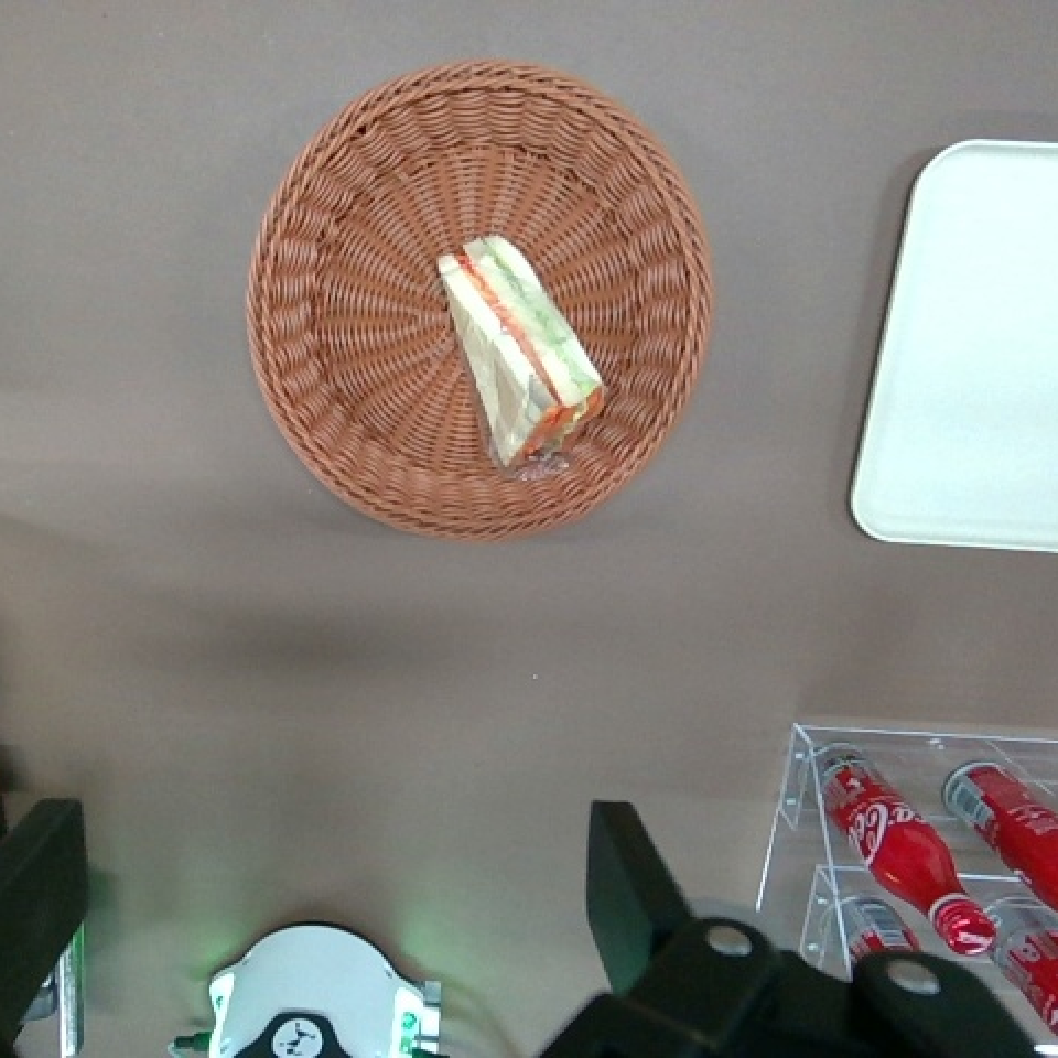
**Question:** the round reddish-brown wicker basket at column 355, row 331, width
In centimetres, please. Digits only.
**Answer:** 29.0

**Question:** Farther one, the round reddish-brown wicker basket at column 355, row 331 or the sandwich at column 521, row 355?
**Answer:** round reddish-brown wicker basket

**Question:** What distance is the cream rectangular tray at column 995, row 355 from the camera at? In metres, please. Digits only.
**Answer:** 0.578

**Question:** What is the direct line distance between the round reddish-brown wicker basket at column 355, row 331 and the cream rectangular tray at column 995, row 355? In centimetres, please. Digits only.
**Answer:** 43.6

